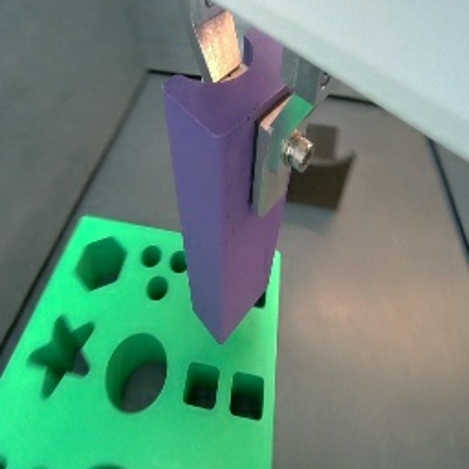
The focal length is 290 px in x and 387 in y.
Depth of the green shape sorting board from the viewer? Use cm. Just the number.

26.1

